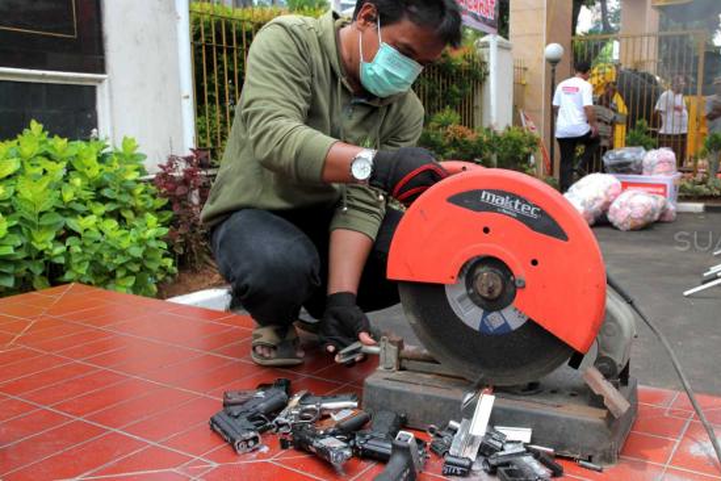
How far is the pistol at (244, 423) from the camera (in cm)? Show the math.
Edges: (283, 387), (229, 444)
Actual size ~ 20.9 cm
Size in pixels = sqrt((283 - 229)**2 + (444 - 387)**2) = 79 px
Focal length ~ 700 px
Distance from the camera = focal length * actual size / size in pixels = 700 * 20.9 / 79 = 185.2 cm
